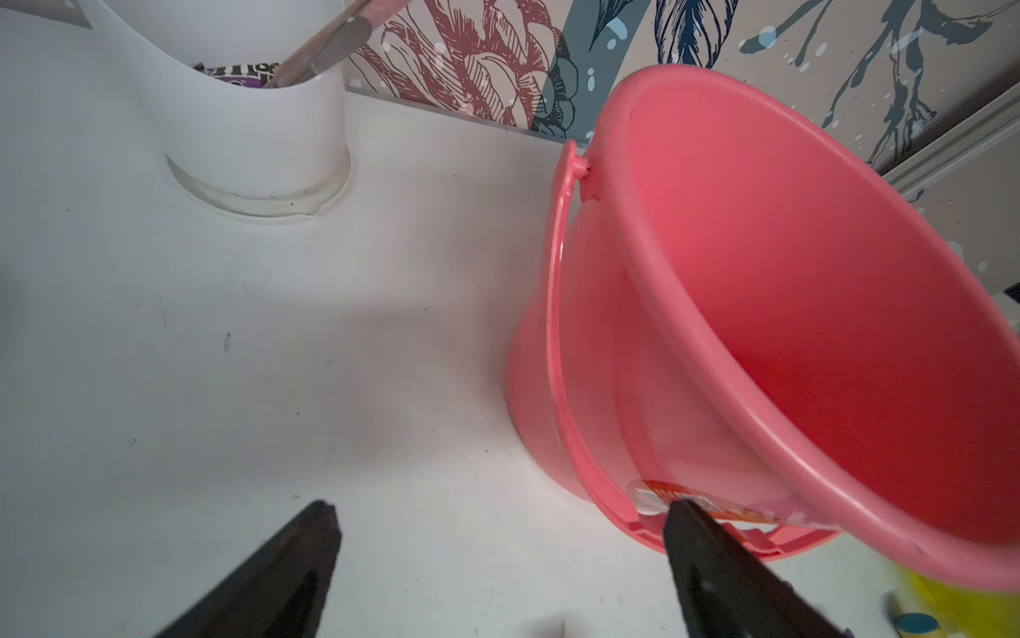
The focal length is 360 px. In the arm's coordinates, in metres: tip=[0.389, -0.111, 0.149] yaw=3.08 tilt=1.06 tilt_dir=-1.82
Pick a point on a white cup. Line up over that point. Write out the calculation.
White cup: pixel (256, 144)
Going straight down, the gripper lands at: (425, 534)
Offset right in the picture ≈ -0.127 m
Offset up in the picture ≈ 0.175 m
Picture right, in the arm's axes = (cos(yaw), sin(yaw)) = (cos(3.08), sin(3.08)) = (-0.998, 0.062)
Picture up, in the arm's axes = (-sin(yaw), cos(yaw)) = (-0.062, -0.998)
Move = offset right * picture right + offset up * picture up = -0.127 * (-0.998, 0.062) + 0.175 * (-0.062, -0.998) = (0.116, -0.183) m
Goal = tip + move = (0.389, -0.111) + (0.116, -0.183) = (0.505, -0.294) m
Distance to move = sqrt(0.116^2 + (-0.183)^2) = 0.217 m
Lined up already (within 0.02 m)? 0.217 >= 0.02, so no
